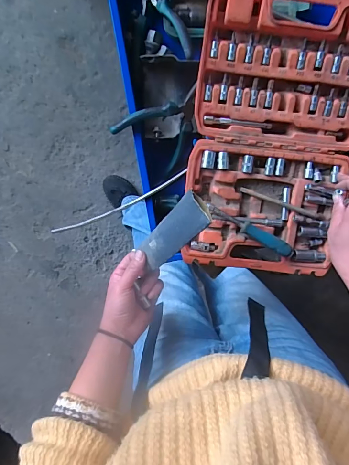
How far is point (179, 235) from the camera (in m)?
0.42
